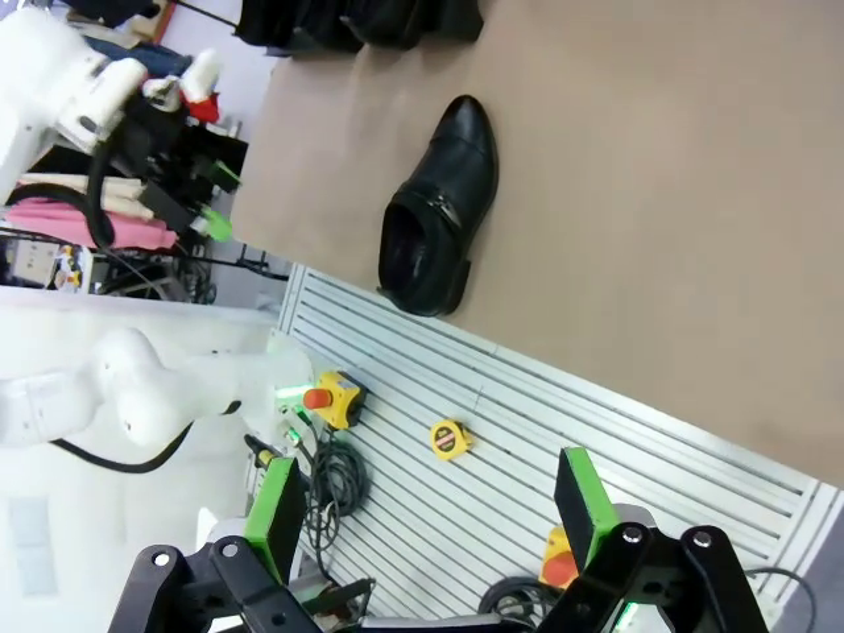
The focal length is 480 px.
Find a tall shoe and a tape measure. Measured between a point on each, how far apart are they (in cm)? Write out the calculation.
Tall shoe: pixel (435, 214), depth ≈ 49.9 cm
Tape measure: pixel (450, 438), depth ≈ 71.2 cm
Offset across the image ≈ 29.0 cm
Depth offset = 71.2 - 49.9 = 21.3 cm
Total distance = √(offset across the image² + depth offset²) = √(29.0² + 21.3²) = 36.0 cm
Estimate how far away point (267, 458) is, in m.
0.984
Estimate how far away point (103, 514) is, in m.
1.623
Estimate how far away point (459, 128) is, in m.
0.529
